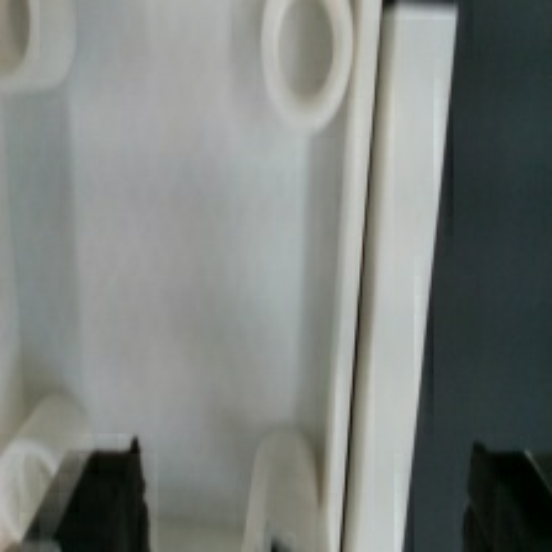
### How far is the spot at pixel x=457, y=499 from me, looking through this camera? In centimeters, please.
Maybe 20.5 cm.

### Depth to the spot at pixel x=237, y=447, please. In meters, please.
Its depth is about 0.201 m.

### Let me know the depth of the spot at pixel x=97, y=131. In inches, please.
7.0 in.

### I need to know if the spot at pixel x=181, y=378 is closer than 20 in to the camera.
yes

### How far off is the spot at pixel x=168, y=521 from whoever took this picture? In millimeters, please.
I'd estimate 205 mm.

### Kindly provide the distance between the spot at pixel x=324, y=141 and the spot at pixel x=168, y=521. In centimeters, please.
13.5 cm or so.

